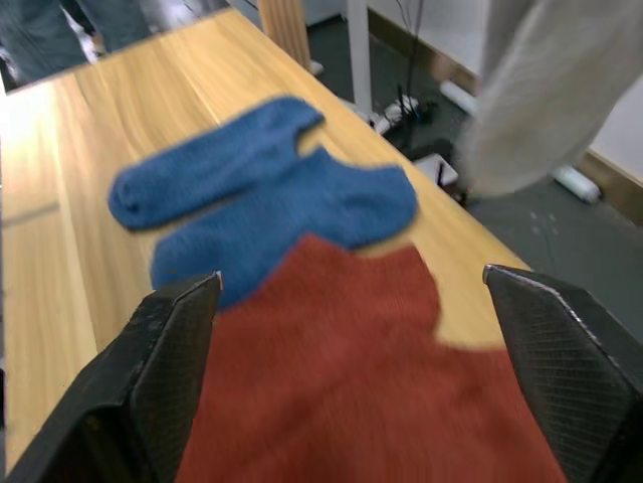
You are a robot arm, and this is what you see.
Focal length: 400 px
Where along the depth axis is the red socks at (x=362, y=381), counting from the camera? Roughly is fine. I'd estimate 18 centimetres.
Quick one: the spot at (x=357, y=409) nearer the lens than the spot at (x=312, y=129)? Yes
Which sits further from the lens, the spot at (x=35, y=174) or the spot at (x=125, y=222)? I'd go with the spot at (x=35, y=174).
